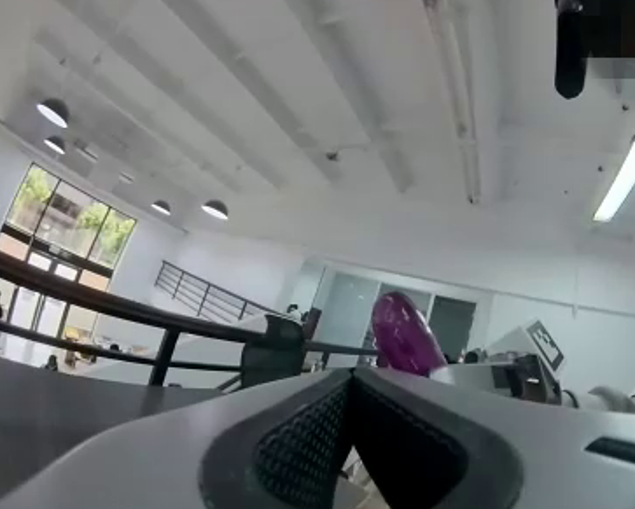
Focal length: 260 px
Under 0.93 metres from the camera, the spot at pixel (251,338)? Answer yes or no.
Answer: no
Under 1 metre from the camera, the spot at pixel (265,51)? Answer yes or no.
Answer: no
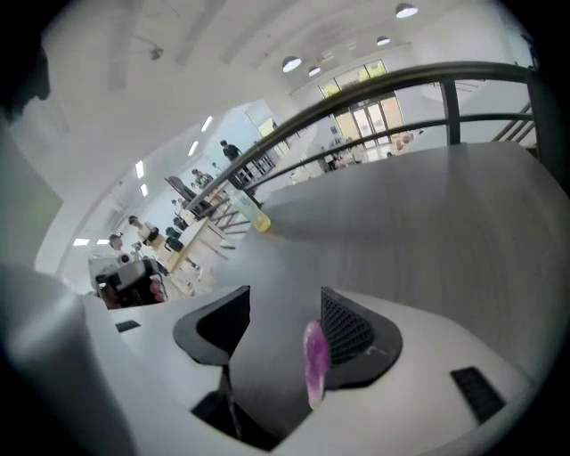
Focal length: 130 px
Under 0.3 metres from the camera, the spot at pixel (377,170)? Answer yes or no.
Answer: no
Under 2.1 metres from the camera, the spot at pixel (245,144)? Answer yes or no.
Answer: no
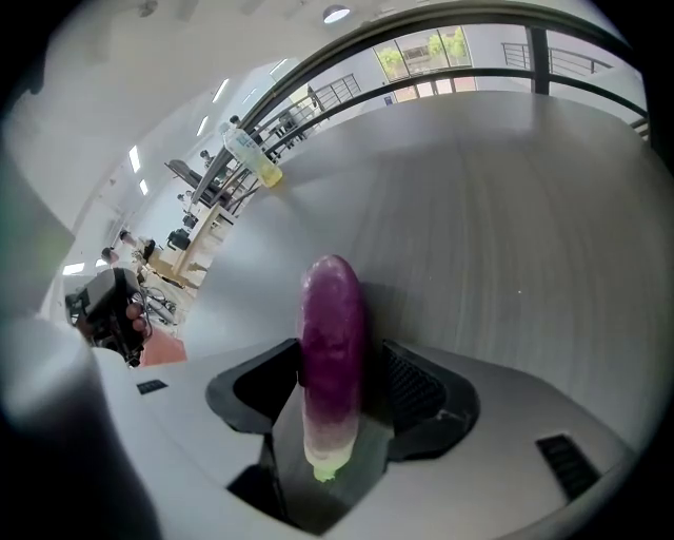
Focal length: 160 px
Under 0.9 metres from the camera, the spot at pixel (314,161)? Answer yes or no.
Answer: yes
Under 0.4 metres from the camera, the spot at pixel (381,205)? Answer yes or no.
Answer: yes
